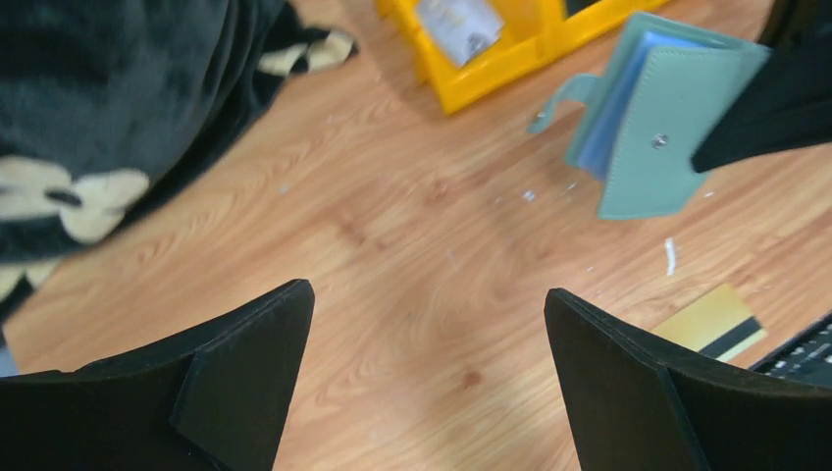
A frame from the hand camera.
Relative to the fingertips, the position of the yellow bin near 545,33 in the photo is higher.
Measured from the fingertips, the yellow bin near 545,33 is 12.7 inches away.
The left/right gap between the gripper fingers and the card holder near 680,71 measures 5.2 inches right.
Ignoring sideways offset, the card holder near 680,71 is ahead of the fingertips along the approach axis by 5.0 inches.
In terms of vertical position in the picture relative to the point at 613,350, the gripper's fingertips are further up.
